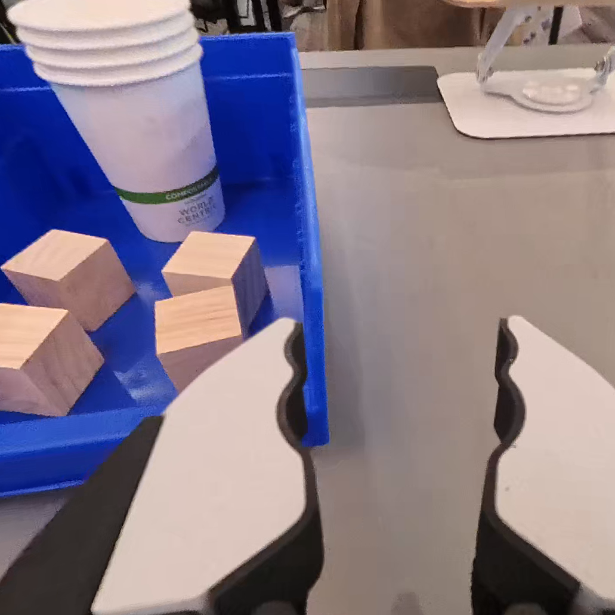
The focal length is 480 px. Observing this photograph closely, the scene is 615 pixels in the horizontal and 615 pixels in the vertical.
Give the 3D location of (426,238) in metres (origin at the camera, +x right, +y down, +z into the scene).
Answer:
(0.090, -0.048, 0.346)

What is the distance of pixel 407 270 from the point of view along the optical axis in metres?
0.32

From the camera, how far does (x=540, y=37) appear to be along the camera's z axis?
2.17 metres

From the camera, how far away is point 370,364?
0.27m

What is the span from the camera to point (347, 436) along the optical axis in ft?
0.77

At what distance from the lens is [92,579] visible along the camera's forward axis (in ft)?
0.22

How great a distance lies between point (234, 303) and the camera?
255 mm

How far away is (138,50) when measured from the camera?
0.29m

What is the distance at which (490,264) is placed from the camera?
0.32 metres

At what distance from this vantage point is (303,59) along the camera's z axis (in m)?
0.65

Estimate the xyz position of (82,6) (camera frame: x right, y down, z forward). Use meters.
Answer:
(-0.113, -0.159, 0.310)
